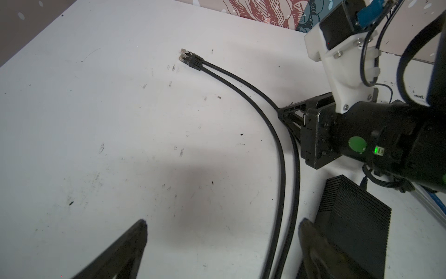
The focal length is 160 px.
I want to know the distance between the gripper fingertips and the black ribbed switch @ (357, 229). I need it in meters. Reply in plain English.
approx 0.179 m

